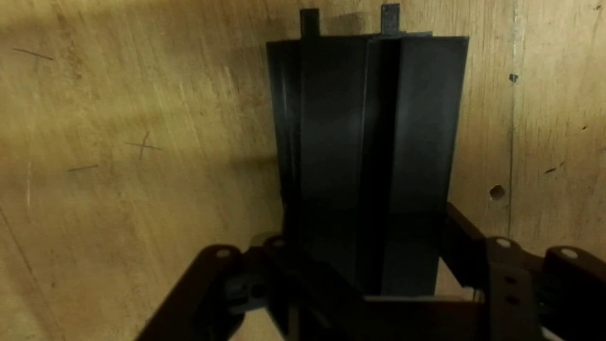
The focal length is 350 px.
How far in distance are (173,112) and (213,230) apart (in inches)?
2.94

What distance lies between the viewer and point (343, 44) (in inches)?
5.16

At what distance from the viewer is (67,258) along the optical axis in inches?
8.49

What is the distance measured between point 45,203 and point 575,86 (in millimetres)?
314

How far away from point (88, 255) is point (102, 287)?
24 millimetres

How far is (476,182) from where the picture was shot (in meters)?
0.215

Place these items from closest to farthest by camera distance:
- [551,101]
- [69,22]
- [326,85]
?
1. [326,85]
2. [69,22]
3. [551,101]

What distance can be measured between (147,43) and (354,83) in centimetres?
11.5

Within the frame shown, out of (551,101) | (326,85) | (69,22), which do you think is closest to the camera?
(326,85)

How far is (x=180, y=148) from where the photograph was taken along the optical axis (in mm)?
198

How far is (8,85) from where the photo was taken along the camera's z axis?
0.182 metres

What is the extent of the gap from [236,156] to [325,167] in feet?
0.243

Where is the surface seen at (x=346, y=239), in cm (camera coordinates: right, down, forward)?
(1.9, 3.0, 15.5)

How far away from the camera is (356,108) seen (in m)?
0.139

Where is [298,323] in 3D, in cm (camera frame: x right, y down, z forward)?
(-0.2, 4.5, 10.3)

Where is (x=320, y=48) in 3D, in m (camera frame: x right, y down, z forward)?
(0.006, -0.047, 0.132)

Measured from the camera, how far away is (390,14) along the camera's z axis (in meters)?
0.152

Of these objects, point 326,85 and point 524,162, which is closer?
point 326,85

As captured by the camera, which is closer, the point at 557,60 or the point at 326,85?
the point at 326,85

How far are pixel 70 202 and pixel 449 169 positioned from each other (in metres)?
0.208

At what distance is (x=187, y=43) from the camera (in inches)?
7.11

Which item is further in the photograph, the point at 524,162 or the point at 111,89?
the point at 524,162

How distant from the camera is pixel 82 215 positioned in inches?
8.15
